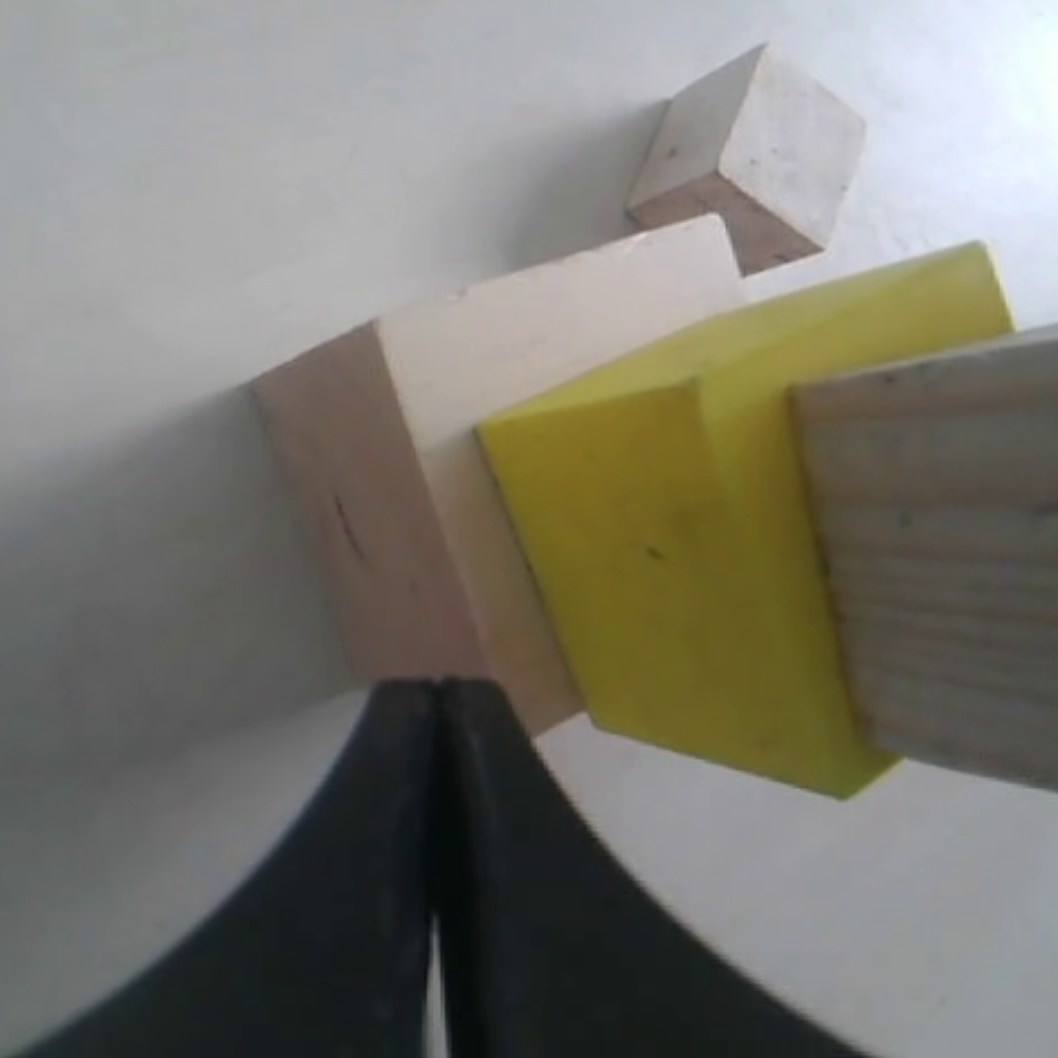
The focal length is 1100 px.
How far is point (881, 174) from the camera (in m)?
0.346
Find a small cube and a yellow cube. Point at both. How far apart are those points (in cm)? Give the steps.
Small cube: at (758, 147), depth: about 27.6 cm
Yellow cube: at (652, 479), depth: about 15.0 cm
Offset in the image plane: about 9.6 cm
Depth offset = 27.6 - 15.0 = 12.6 cm
Straight-line distance = sqrt(offset in the image plane^2 + depth offset^2) = sqrt(9.6^2 + 12.6^2) = 15.8 cm
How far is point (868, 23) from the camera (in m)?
0.347
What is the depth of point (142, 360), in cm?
24.9
